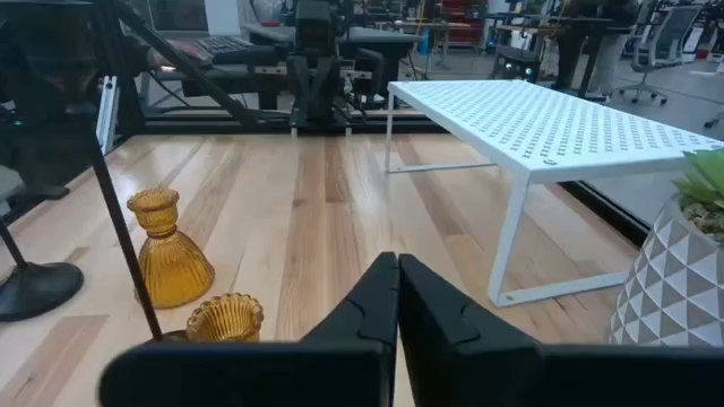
Align with the ribbed amber holder @ (177, 269): left or right? left
Robot, how far are your fingertips from the black holder @ (41, 286) in cm? ~36 cm
Along the gripper's pointing direction, how far is the fingertip plane from the ribbed amber holder @ (177, 269) in cm? ~18 cm
